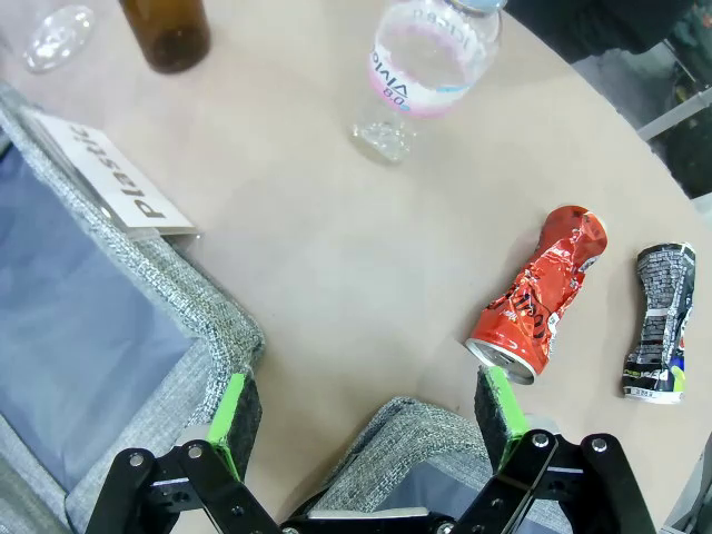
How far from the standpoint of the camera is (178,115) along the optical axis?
25.7 centimetres

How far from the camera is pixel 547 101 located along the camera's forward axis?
305 millimetres

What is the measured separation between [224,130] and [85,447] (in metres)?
0.242

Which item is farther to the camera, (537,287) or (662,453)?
(662,453)

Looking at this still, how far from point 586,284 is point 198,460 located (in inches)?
11.87

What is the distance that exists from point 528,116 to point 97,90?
1.163 feet

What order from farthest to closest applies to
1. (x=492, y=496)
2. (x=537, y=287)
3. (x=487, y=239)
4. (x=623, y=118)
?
(x=623, y=118)
(x=487, y=239)
(x=537, y=287)
(x=492, y=496)

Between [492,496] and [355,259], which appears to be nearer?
[492,496]

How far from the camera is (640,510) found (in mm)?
60

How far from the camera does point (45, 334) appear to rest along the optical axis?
218 millimetres

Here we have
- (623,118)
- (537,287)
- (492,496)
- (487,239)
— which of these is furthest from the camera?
(623,118)

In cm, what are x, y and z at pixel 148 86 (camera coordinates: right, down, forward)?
(-15.9, -14.4, 25.6)

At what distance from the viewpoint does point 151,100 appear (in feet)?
0.836

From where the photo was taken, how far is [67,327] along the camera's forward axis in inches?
8.73

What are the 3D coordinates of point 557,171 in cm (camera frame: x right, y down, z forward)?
(16.5, -8.5, 29.5)

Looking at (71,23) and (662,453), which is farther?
(662,453)

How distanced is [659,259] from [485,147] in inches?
6.70

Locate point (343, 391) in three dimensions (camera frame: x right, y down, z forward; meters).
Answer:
(-0.009, 0.074, 0.249)

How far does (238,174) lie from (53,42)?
24.5 centimetres

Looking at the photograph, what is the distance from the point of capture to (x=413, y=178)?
27.5 cm

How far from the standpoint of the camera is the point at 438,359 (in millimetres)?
261

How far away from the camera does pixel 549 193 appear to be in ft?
0.955

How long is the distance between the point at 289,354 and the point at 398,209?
0.394 feet
